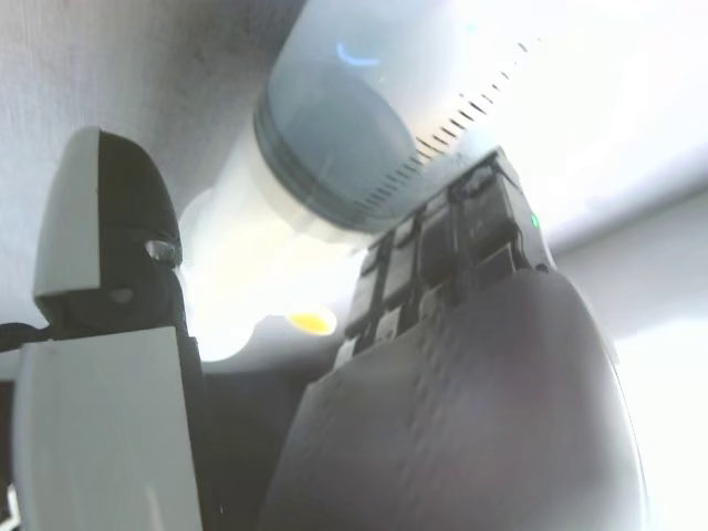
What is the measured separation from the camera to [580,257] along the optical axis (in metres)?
0.34

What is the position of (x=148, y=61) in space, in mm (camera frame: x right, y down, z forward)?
(-85, -81, 133)

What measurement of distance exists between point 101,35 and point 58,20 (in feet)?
0.04

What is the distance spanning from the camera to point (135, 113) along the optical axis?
0.15 metres

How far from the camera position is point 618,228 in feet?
1.03

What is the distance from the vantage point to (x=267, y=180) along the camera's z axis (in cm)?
12.0

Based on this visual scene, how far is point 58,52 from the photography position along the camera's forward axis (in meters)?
0.12

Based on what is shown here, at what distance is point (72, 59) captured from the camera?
0.416 ft

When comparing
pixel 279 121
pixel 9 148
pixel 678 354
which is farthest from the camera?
pixel 678 354

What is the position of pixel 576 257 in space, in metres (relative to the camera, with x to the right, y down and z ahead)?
(0.190, -0.017, 0.338)

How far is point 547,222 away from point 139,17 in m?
0.29

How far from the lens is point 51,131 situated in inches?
5.96

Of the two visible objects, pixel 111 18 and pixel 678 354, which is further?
pixel 678 354

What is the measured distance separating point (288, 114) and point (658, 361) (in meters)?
0.33

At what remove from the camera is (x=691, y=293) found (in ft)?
0.90

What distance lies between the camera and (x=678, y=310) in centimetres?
27.8

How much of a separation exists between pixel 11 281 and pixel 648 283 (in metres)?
0.50

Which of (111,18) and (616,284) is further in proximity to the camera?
(616,284)

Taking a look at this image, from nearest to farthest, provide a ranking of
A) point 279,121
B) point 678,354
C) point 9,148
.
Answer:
point 279,121, point 9,148, point 678,354

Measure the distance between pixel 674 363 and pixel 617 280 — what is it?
0.08 meters

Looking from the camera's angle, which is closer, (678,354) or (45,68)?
(45,68)

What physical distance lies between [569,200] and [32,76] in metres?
0.31

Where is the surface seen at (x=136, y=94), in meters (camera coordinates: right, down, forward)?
(-0.097, -0.073, 0.144)
